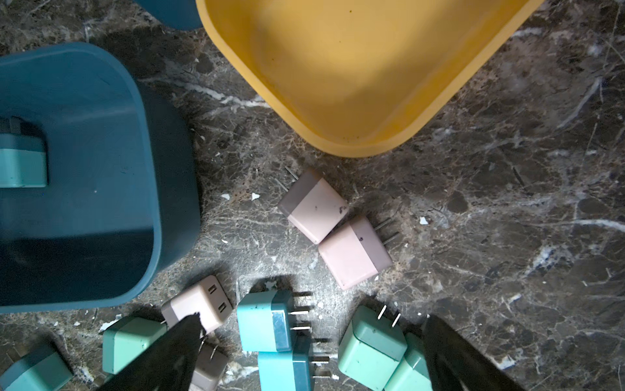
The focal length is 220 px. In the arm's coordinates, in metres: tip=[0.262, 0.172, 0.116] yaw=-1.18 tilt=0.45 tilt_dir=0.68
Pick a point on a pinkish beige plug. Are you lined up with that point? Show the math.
Pinkish beige plug: pixel (352, 251)
Where the gripper would land: (324, 263)
Error right in the picture: about 0.022 m
Error up in the picture: about 0.011 m
Picture right, in the arm's axes = (cos(yaw), sin(yaw)) = (cos(-1.18), sin(-1.18)) = (0.381, -0.925)
Picture up, in the arm's axes = (-sin(yaw), cos(yaw)) = (0.925, 0.381)
Move = error right * picture right + error up * picture up = 0.022 * (0.381, -0.925) + 0.011 * (0.925, 0.381) = (0.019, -0.016) m
Target = tip + move = (0.262, 0.172) + (0.019, -0.016) = (0.281, 0.156) m
Length of the move = sqrt(0.019^2 + (-0.016)^2) = 0.025 m
Lined up (within 0.02 m)? 0.025 >= 0.02, so no
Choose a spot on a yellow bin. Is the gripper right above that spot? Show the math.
Yellow bin: pixel (356, 68)
Where the gripper would land: (324, 263)
Error right in the picture: about 0.025 m
Error up in the picture: about 0.150 m
Picture right, in the arm's axes = (cos(yaw), sin(yaw)) = (cos(-1.18), sin(-1.18)) = (0.381, -0.925)
Picture up, in the arm's axes = (-sin(yaw), cos(yaw)) = (0.925, 0.381)
Move = error right * picture right + error up * picture up = 0.025 * (0.381, -0.925) + 0.150 * (0.925, 0.381) = (0.148, 0.034) m
Target = tip + move = (0.262, 0.172) + (0.148, 0.034) = (0.410, 0.206) m
Length of the move = sqrt(0.148^2 + 0.034^2) = 0.152 m
Lined up (within 0.02 m)? 0.152 >= 0.02, so no
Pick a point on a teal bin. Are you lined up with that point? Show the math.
Teal bin: pixel (94, 231)
Where the gripper would land: (324, 263)
Error right in the picture: about -0.232 m
Error up in the picture: about 0.014 m
Picture right, in the arm's axes = (cos(yaw), sin(yaw)) = (cos(-1.18), sin(-1.18)) = (0.381, -0.925)
Picture up, in the arm's axes = (-sin(yaw), cos(yaw)) = (0.925, 0.381)
Move = error right * picture right + error up * picture up = -0.232 * (0.381, -0.925) + 0.014 * (0.925, 0.381) = (-0.075, 0.220) m
Target = tip + move = (0.262, 0.172) + (-0.075, 0.220) = (0.187, 0.392) m
Length of the move = sqrt((-0.075)^2 + 0.220^2) = 0.232 m
Lined up (within 0.02 m)? 0.232 >= 0.02, so no
